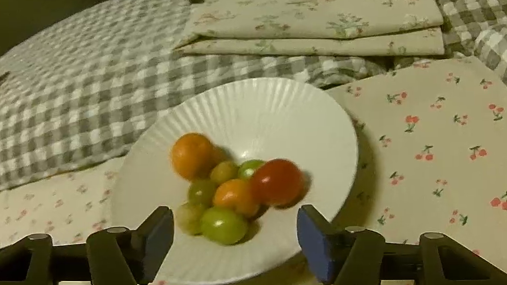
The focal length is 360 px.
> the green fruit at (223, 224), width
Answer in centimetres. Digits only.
3.5
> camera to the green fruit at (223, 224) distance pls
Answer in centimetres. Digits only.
24.8
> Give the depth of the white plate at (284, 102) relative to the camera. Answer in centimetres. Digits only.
32.9
